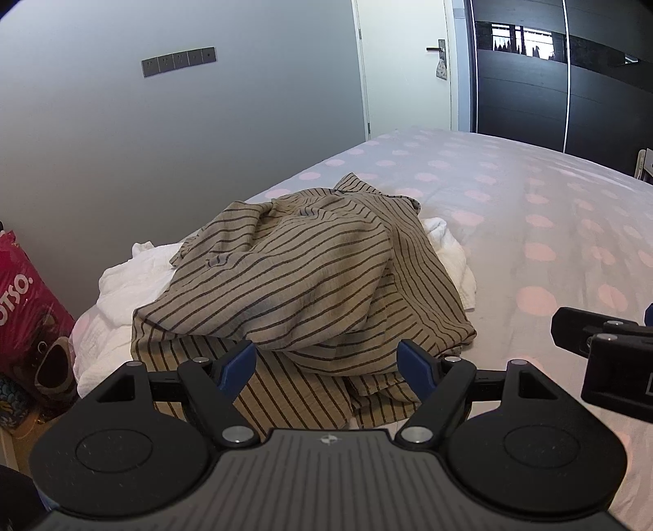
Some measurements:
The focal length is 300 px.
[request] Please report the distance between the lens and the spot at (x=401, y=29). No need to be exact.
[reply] The spot at (x=401, y=29) sits about 1.82 metres away.
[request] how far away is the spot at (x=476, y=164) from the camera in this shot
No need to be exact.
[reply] The camera is 0.90 metres from the spot at (x=476, y=164).
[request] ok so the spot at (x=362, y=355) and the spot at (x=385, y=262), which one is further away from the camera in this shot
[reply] It's the spot at (x=385, y=262).
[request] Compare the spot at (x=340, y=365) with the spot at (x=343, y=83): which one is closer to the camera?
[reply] The spot at (x=340, y=365), by the look of it.
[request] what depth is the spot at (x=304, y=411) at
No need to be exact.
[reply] That's 0.24 metres.
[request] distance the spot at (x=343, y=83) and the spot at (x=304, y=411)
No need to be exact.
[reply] ~2.48 metres
